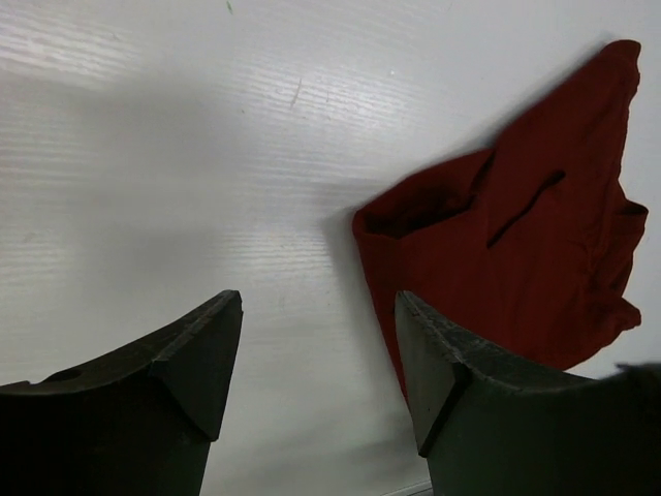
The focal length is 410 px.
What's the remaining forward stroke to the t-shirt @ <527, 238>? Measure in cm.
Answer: About 11.5cm.
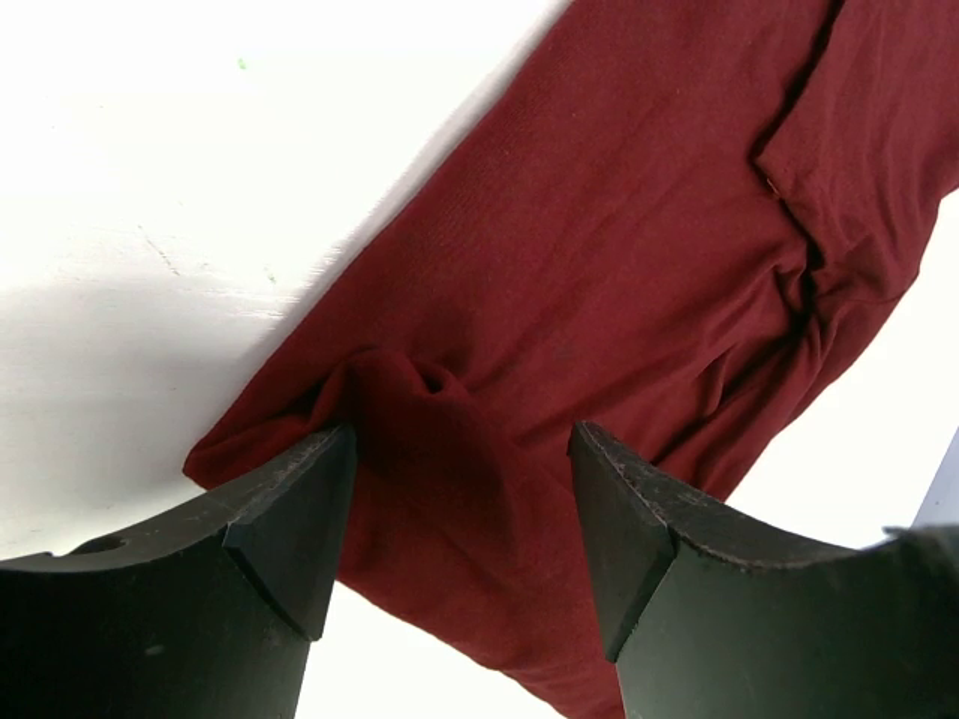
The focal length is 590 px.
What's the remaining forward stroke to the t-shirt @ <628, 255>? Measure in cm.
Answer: About 6.9cm.
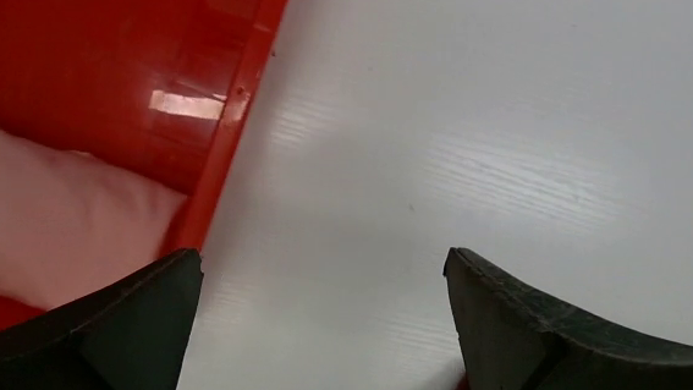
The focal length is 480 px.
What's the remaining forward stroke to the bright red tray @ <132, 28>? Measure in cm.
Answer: About 20.2cm.
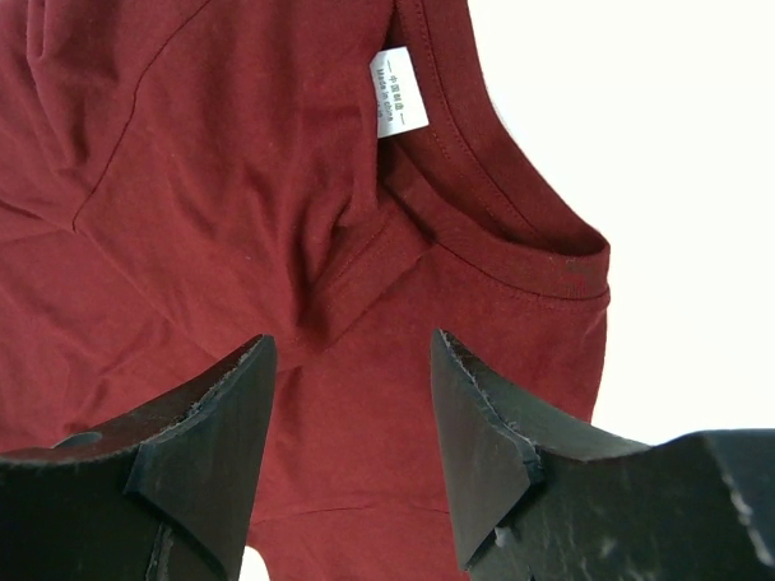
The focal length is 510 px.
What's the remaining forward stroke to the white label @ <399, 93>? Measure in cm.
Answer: About 9.5cm.
